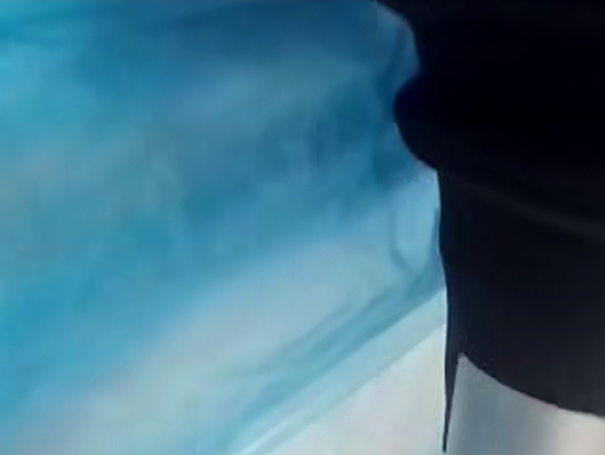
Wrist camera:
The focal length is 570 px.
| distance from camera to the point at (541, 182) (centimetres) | 6.0 |
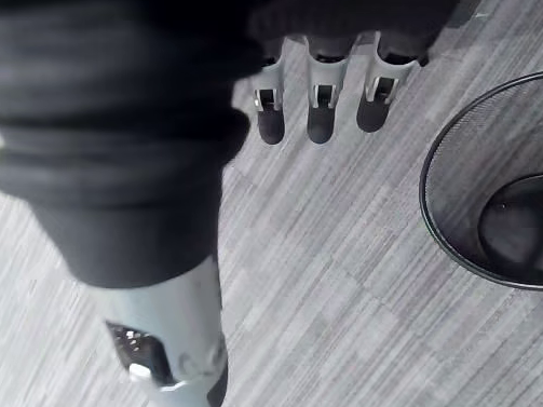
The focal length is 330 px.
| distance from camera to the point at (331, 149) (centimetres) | 80.3 |
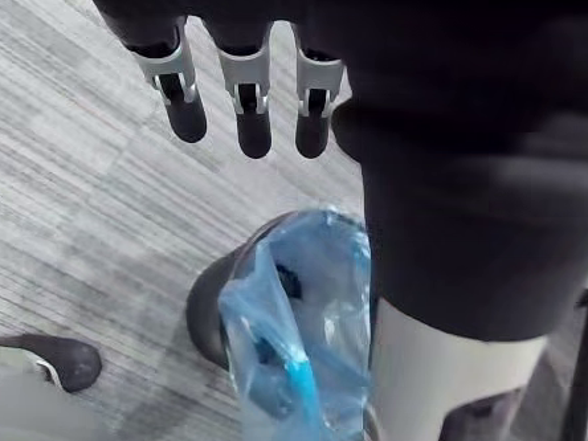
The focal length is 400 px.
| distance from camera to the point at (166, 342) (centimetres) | 60.2 |
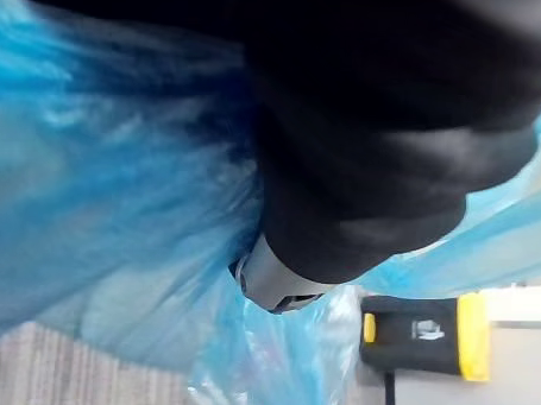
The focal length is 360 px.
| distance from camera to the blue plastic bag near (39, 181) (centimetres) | 11.3 |
